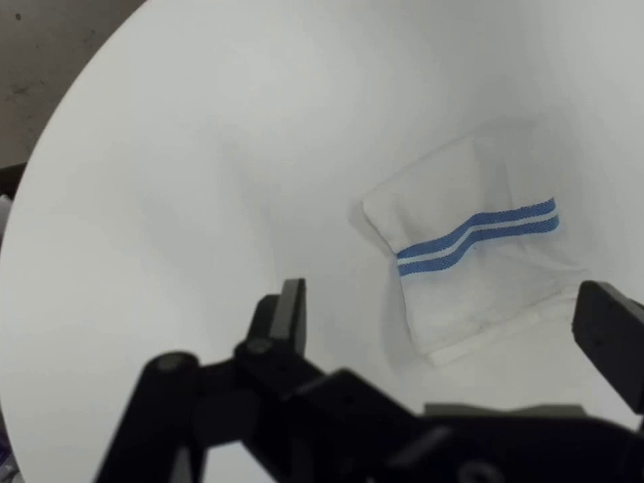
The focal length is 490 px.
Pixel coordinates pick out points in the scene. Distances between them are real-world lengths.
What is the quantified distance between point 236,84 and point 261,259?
149 millimetres

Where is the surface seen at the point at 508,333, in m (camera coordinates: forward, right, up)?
(0.430, 0.167, -0.082)

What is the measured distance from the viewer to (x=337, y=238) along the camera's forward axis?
428 millimetres

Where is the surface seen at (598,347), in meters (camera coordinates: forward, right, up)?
(0.147, 0.085, -0.033)

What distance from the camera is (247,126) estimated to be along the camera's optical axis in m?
0.41

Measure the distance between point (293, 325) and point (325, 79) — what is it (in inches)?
12.07

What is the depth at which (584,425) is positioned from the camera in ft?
0.30

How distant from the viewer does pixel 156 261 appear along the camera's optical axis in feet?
1.49

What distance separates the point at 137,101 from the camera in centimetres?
41.7

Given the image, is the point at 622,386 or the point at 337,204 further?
the point at 337,204

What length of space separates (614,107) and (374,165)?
0.627 feet

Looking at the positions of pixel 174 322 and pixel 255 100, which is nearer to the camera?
pixel 255 100

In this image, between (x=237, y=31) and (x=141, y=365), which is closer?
(x=237, y=31)

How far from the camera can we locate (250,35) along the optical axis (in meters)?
0.39

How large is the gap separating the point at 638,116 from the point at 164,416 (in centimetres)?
41.3

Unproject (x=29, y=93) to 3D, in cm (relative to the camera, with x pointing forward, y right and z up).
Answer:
(119.8, -68.5, 34.8)

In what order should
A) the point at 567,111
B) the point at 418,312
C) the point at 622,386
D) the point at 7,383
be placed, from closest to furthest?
1. the point at 622,386
2. the point at 567,111
3. the point at 418,312
4. the point at 7,383

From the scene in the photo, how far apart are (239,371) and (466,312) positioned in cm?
35.1

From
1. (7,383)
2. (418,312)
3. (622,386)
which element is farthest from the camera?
(7,383)

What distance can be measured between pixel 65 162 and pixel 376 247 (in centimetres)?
27.9

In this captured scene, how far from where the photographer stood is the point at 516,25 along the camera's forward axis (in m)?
0.37

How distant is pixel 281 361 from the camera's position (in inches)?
4.33

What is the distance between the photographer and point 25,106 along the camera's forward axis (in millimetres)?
1209
